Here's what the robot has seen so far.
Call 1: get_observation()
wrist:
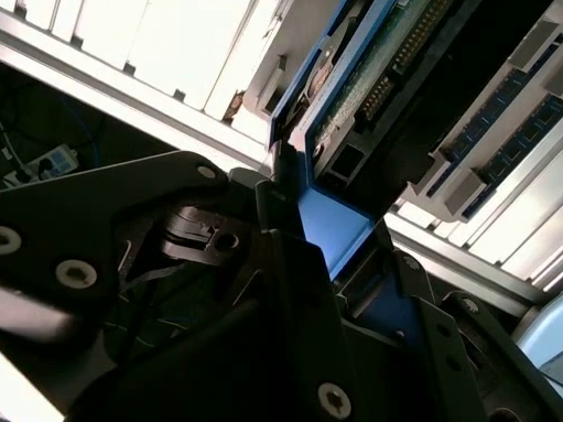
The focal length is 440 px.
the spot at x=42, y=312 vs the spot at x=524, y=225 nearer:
spot at x=42, y=312
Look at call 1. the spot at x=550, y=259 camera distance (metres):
0.40
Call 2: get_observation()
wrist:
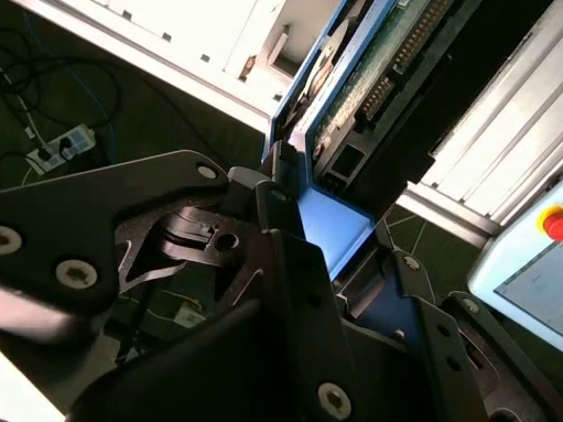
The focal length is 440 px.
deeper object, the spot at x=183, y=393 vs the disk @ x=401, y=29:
disk @ x=401, y=29
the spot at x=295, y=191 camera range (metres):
0.13
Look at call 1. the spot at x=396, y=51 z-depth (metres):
0.12
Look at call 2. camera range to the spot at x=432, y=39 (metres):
0.11
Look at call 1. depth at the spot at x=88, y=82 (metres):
0.32
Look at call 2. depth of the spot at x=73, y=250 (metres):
0.07
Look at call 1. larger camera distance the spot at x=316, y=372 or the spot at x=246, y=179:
spot at x=246, y=179
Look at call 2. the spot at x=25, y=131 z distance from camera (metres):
1.32
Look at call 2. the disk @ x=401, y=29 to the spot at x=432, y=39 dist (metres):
0.01
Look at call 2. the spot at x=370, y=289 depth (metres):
0.13
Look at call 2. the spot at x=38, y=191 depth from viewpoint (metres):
0.08
